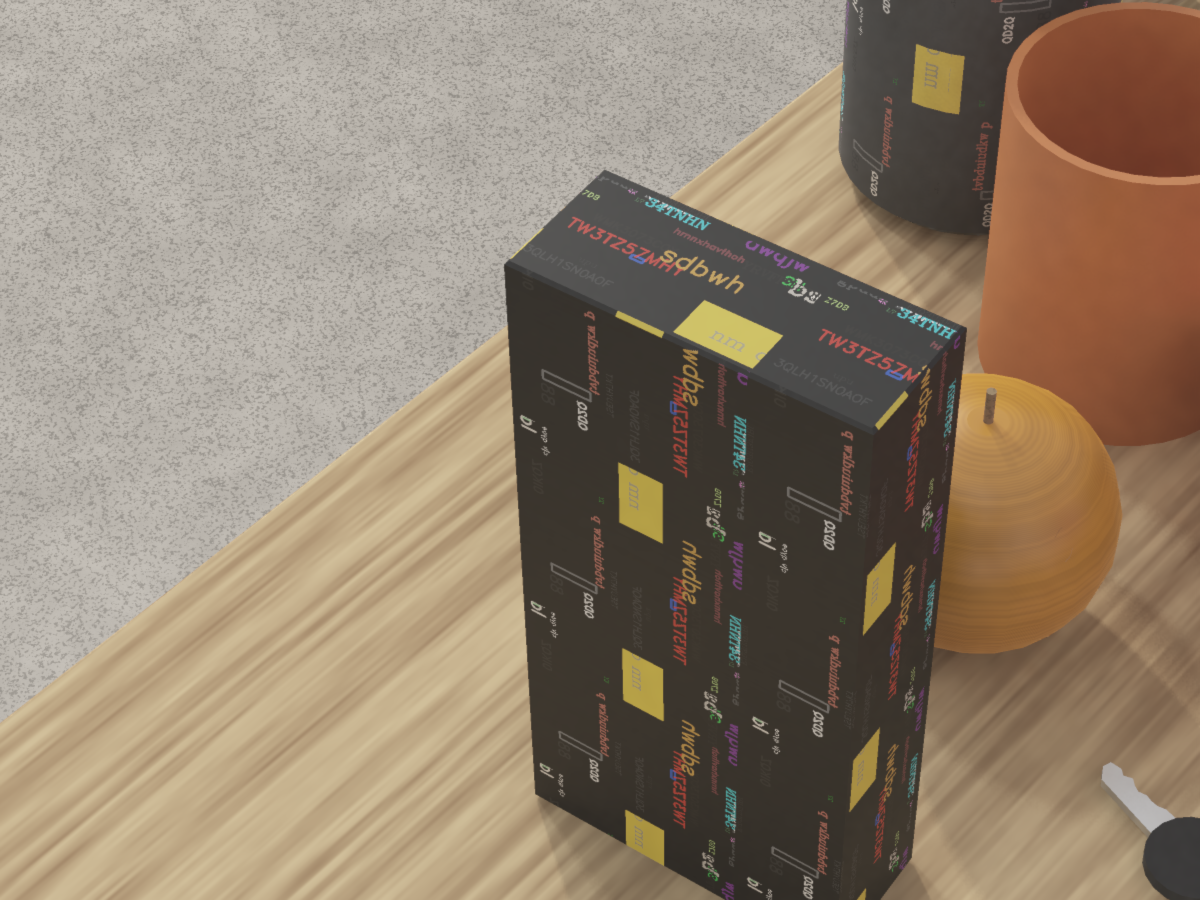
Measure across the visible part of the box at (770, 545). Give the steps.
True size ~ 9.4 cm
Edges: (519, 519), (942, 563)
Size in the image = sqrt((942 - 519)**2 + (563 - 519)**2) = 425 px
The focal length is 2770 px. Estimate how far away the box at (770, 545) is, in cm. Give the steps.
Distance from the camera = focal length * true size / size in the image = 2770 * 9.4 / 425 = 61.3 cm
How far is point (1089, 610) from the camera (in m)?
0.722
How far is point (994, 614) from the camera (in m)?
0.676
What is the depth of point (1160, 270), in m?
0.716
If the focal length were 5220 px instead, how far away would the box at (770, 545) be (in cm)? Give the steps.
Distance from the camera = focal length * true size / size in the image = 5220 * 9.4 / 425 = 115.5 cm
